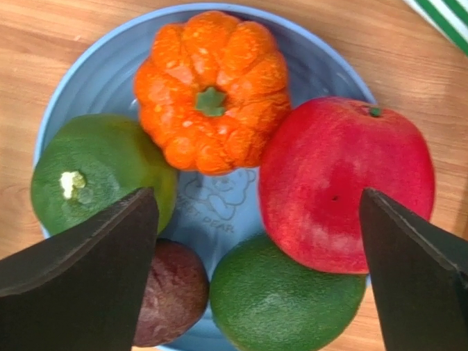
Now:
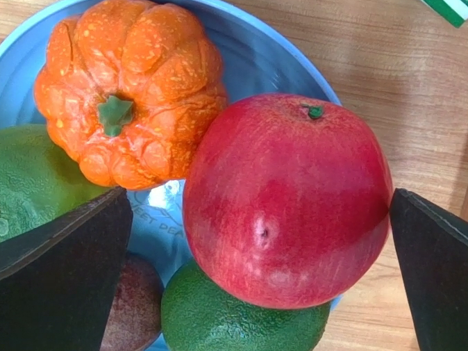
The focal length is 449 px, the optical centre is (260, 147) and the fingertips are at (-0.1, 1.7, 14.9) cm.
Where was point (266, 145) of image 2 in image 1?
[339, 129]
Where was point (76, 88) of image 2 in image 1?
[179, 79]
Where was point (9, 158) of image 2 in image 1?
[102, 135]
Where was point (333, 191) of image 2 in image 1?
[392, 168]
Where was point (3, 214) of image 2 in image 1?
[90, 184]
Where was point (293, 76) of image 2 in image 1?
[339, 91]
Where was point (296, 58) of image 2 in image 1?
[348, 73]
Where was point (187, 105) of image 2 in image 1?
[271, 100]
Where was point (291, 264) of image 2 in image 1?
[353, 227]
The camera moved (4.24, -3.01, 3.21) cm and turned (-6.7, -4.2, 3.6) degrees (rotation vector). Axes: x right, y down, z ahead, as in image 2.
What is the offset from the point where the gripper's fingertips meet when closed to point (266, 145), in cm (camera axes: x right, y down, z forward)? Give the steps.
Same point in image 1: (339, 129)
Lens distortion: small
Without the rotation = (339, 129) rotated by (6.7, 4.2, -3.6) degrees = (372, 69)
Parallax in x = 372 - 266 = 106 px
Pixels from centre = 372 - 260 = 112 px
Depth = (focal length · move right - pixels from centre · move ahead) / parallax = (449 · 4.24 - 112 · 3.21) / 106 = (1903.76 - 359.52) / 106 = 1544.24 / 106 = 14.6 cm
Right of the camera = (x - centre x) · depth / focal length = (266 - 260) · 14.6 / 449 = 0.2 cm
Down from the camera = (y - centre y) · depth / focal length = (145 - 147) · 14.6 / 449 = -0.1 cm
From the fingertips = (right, down, depth) - fingertips = (0.2, -0.1, 14.6) - (-0.1, 1.7, 14.9) = (0.3, -1.8, -0.3) cm
Between the fingers? maybe
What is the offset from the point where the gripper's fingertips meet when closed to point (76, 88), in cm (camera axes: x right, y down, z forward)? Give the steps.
Same point in image 1: (179, 79)
Lens distortion: small
Without the rotation = (179, 79) rotated by (6.7, 4.2, -3.6) degrees = (205, 29)
Parallax in x = 205 - 76 = 129 px
Pixels from centre = 205 - 260 = -55 px
Depth = (focal length · move right - pixels from centre · move ahead) / parallax = (449 · 4.24 - (-55) · 3.21) / 129 = (1903.76 - (-176.55)) / 129 = 2080.31 / 129 = 16.1 cm
Right of the camera = (x - centre x) · depth / focal length = (76 - 260) · 16.1 / 449 = -6.6 cm
Down from the camera = (y - centre y) · depth / focal length = (88 - 147) · 16.1 / 449 = -2.1 cm
From the fingertips = (right, down, depth) - fingertips = (-6.6, -2.1, 16.1) - (-0.1, 1.7, 14.9) = (-6.5, -3.8, 1.2) cm
Between the fingers? no
